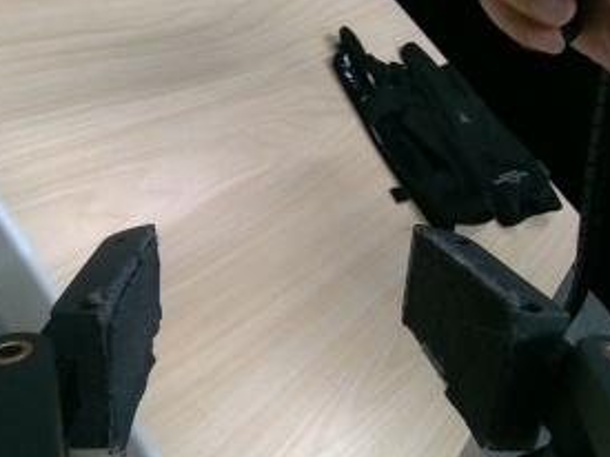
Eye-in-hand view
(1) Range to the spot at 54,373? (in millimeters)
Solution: 56 mm
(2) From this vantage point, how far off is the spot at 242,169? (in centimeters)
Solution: 33.1 cm
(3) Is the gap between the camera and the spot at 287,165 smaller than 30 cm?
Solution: no
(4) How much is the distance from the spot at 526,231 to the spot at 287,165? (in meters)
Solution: 0.264 m
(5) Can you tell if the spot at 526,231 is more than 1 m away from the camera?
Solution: no
